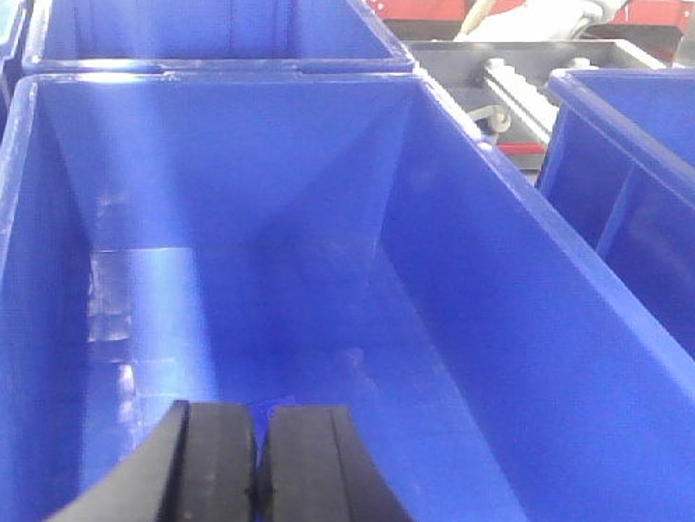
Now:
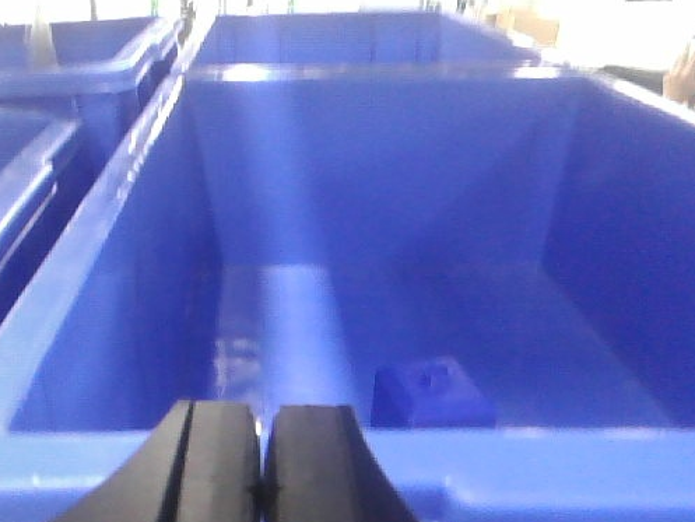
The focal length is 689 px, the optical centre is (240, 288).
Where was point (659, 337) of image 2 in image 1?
[459, 337]
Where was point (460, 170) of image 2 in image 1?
[310, 161]
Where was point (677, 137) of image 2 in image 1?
[482, 174]
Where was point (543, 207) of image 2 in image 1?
[381, 191]
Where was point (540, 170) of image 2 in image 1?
[379, 160]
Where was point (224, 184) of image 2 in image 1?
[88, 177]
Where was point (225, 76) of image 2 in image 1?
[81, 75]
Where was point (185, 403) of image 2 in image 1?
on the gripper
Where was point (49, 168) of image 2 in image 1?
out of view
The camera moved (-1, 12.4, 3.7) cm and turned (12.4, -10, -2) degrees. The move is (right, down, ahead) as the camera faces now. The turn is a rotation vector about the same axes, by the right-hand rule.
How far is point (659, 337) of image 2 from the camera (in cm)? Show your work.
In image 1: (459, 337)
Lens distortion: small
Without the rotation = (459, 337) rotated by (-12.4, 10, 2) degrees = (609, 513)
Parallax in y = 513 - 337 = 176 px
Pixels from centre = 513 - 288 = 225 px
Depth = (focal length * move down - pixels from centre * move ahead) / parallax = (689 * 12.4 - 225 * 3.7) / 176 = (8543.6 - 832.5) / 176 = 7711.1 / 176 = 43.8 cm
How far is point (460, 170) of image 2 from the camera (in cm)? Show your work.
In image 1: (310, 161)
Lens distortion: small
Without the rotation = (310, 161) rotated by (-12.4, 10, 2) degrees = (435, 315)
Parallax in y = 315 - 170 = 145 px
Pixels from centre = 315 - 288 = 27 px
Depth = (focal length * move down - pixels from centre * move ahead) / parallax = (689 * 12.4 - 27 * 3.7) / 145 = (8543.6 - 99.9) / 145 = 8443.7 / 145 = 58.2 cm
